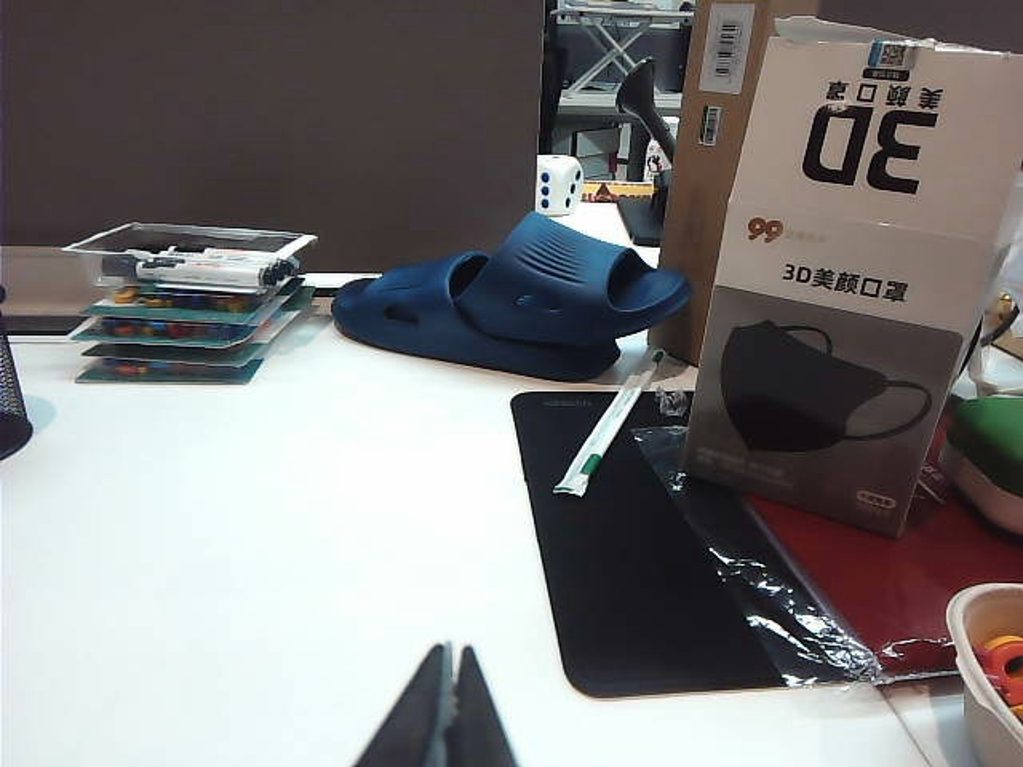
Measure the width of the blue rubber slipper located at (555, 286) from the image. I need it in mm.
95
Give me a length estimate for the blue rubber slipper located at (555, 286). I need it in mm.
138
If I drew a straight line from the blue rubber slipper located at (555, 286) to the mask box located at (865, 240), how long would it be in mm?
254
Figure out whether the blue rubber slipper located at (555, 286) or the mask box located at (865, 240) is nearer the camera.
mask box
